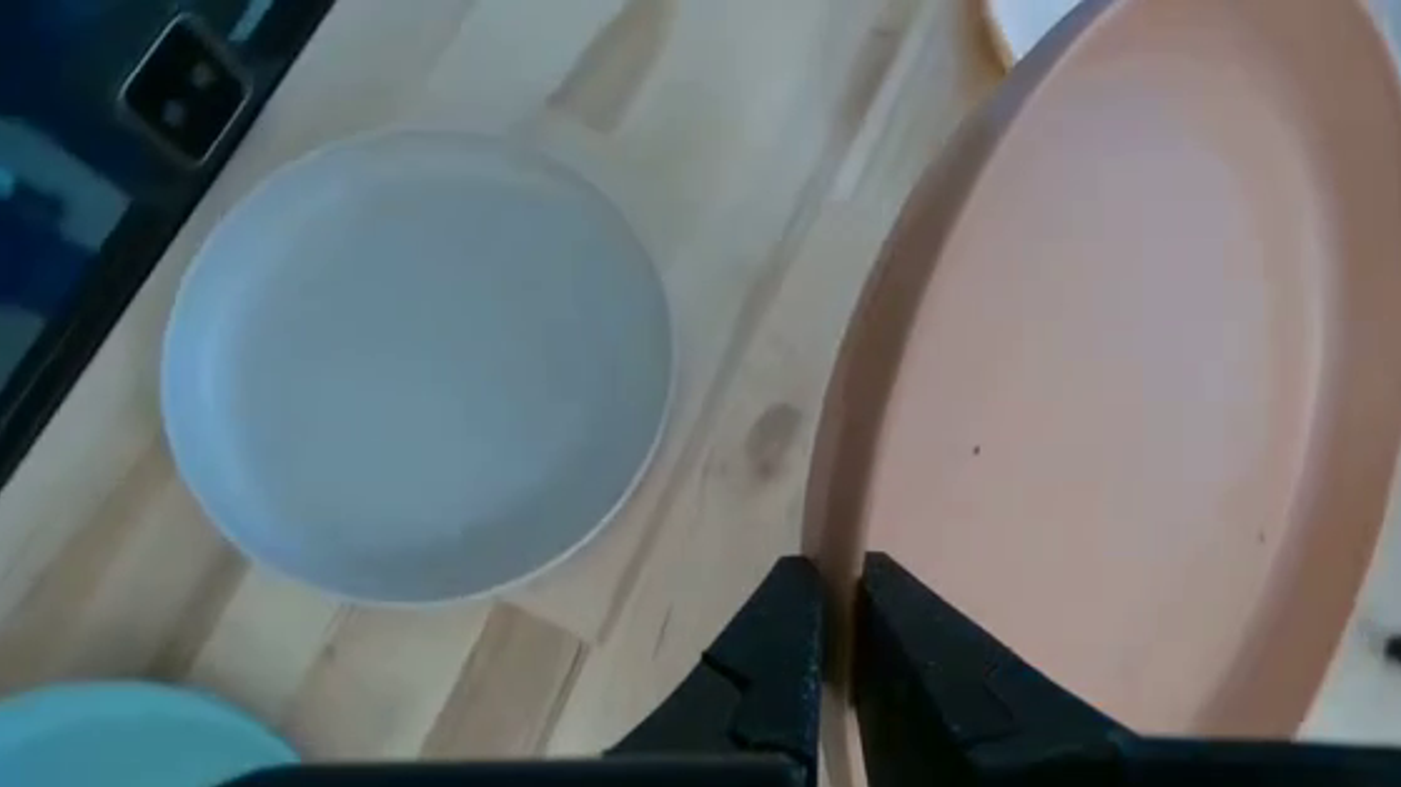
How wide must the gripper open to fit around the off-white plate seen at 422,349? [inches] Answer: 7.3 in
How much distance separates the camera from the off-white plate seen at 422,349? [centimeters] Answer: 32.0 cm
